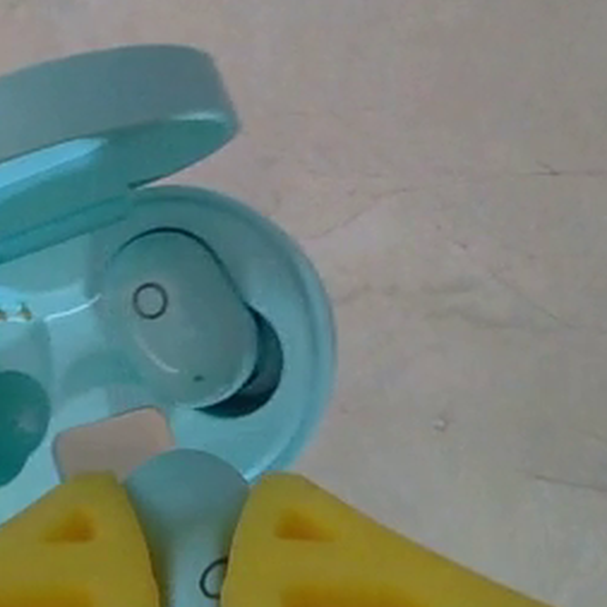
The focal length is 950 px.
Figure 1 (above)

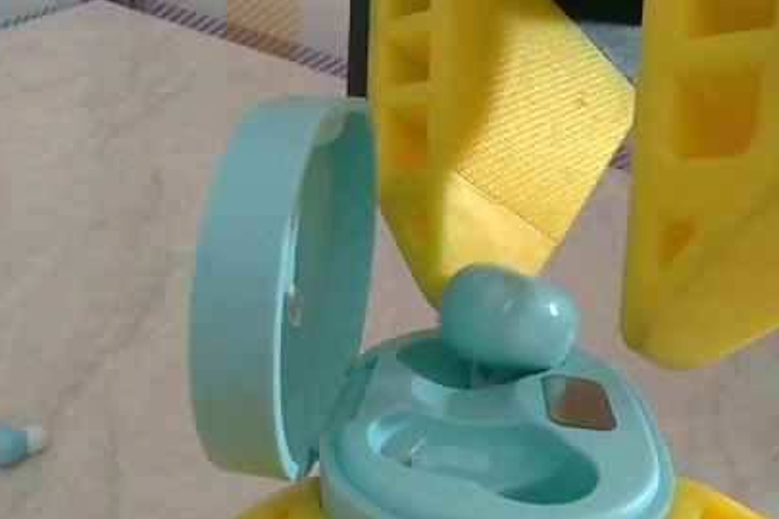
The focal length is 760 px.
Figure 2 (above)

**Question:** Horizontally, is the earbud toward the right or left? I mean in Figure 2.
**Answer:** right

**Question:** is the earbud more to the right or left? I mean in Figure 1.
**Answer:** left

